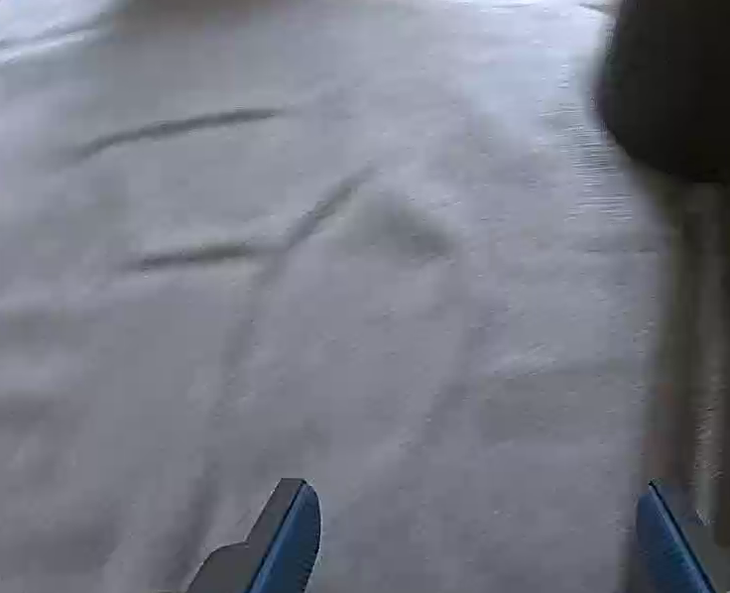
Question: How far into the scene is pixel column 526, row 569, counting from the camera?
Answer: approx. 125 mm

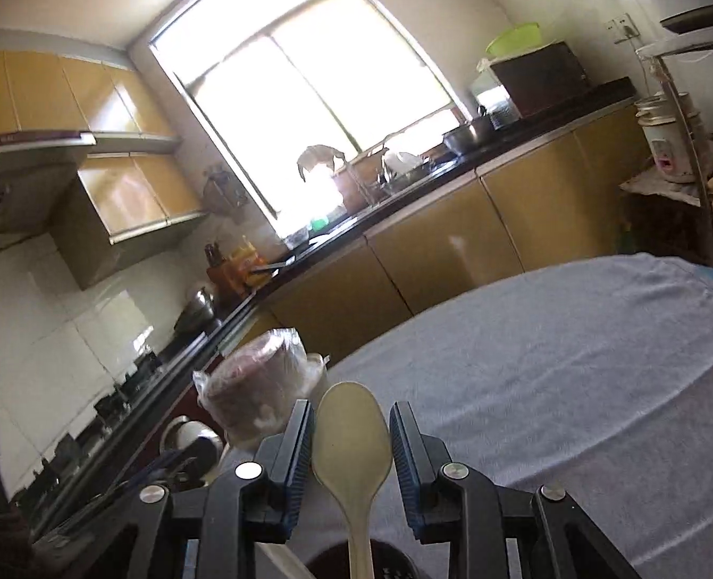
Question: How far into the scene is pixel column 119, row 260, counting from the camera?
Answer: approx. 1095 mm

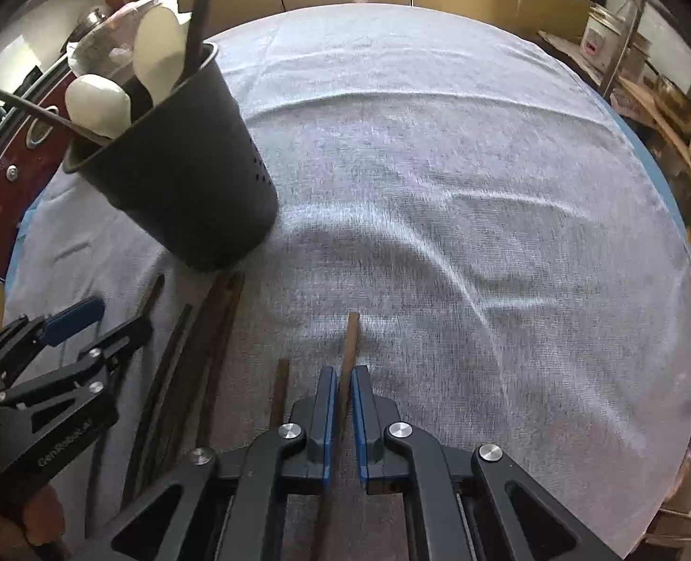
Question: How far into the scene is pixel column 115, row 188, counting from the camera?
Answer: approx. 78 mm

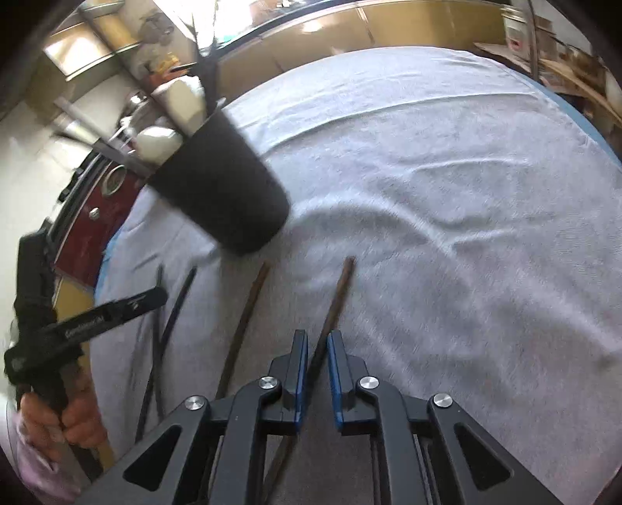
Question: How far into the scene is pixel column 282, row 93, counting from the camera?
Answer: approx. 344 mm

